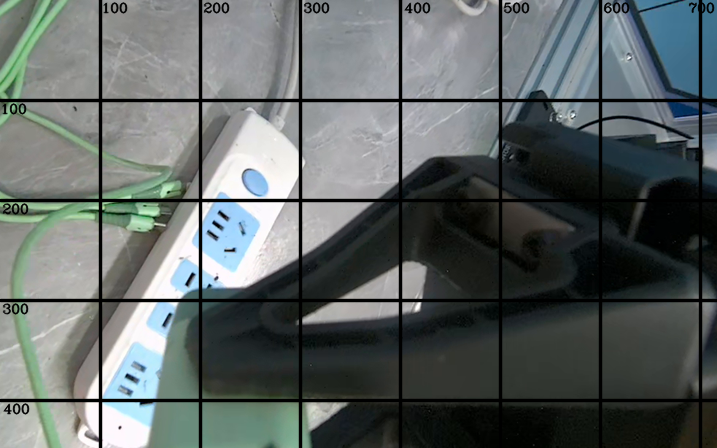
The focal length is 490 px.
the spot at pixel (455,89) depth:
18.2 inches
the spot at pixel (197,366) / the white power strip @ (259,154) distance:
8.9 inches
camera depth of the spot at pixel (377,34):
15.5 inches
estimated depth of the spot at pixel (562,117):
22.8 inches
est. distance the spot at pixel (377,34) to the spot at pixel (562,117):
10.9 inches
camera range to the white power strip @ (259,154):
11.6 inches
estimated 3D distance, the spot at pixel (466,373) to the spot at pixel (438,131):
15.0 inches
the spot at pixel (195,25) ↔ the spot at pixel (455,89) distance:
10.0 inches
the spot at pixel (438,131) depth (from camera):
17.6 inches
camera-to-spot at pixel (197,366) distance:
3.1 inches
